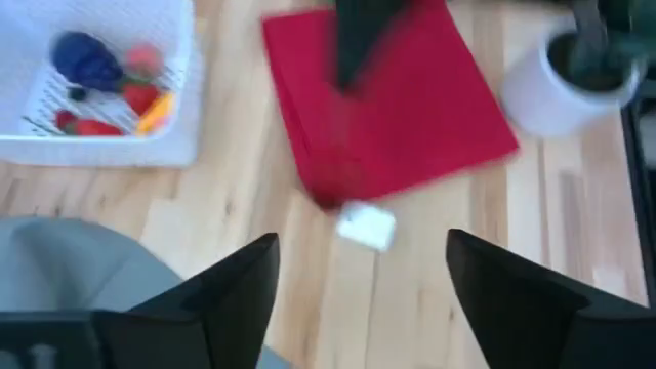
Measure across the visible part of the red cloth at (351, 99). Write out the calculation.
True size ≈ 22.6 cm
Opposite edges: (284, 119), (475, 65)
Size in the image = √((475 - 284)² + (119 - 65)²) = 198 px
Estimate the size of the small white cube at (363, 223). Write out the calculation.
True size ≈ 5.7 cm
Opposite edges: (339, 215), (394, 234)
Size in the image = √((394 - 339)² + (234 - 215)²) = 58 px
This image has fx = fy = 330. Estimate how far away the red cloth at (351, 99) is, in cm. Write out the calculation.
Distance from the camera = focal length × true size / size in the image = 330 × 22.6 / 198 = 37.7 cm
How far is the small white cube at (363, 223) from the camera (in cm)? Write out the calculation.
Distance from the camera = focal length × true size / size in the image = 330 × 5.7 / 58 = 32.4 cm
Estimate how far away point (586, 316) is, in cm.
5.5
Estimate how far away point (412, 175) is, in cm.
33.6
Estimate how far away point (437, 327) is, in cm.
30.3
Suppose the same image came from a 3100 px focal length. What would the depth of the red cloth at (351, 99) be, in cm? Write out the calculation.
Distance from the camera = focal length × true size / size in the image = 3100 × 22.6 / 198 = 353.8 cm
